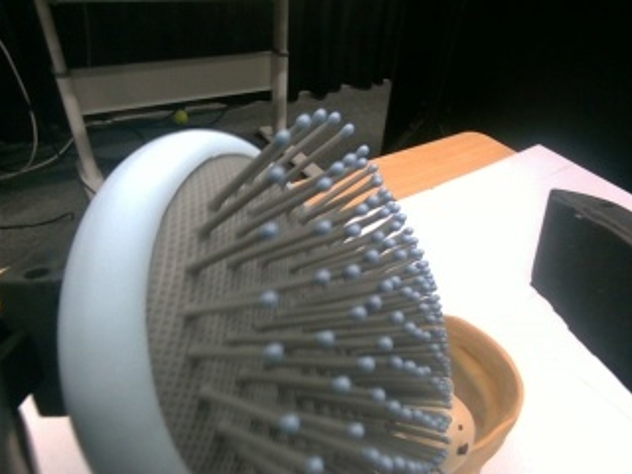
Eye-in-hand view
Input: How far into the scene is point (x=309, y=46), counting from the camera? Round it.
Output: That's 214 centimeters.
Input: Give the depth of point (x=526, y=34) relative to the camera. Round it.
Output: 121 centimeters, roughly.
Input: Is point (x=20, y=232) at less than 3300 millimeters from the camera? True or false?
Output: True.
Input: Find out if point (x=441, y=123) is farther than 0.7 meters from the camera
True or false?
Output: True.
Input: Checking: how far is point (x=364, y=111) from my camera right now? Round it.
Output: 231 centimeters.
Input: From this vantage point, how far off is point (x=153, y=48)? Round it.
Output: I'd say 148 centimeters.
